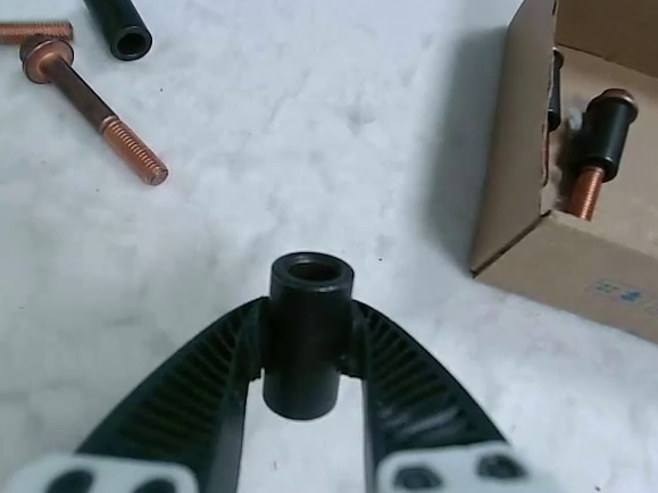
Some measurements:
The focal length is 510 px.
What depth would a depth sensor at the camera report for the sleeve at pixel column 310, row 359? 0.12 m
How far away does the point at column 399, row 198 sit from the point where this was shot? 0.21 m
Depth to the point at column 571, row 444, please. 0.17 m
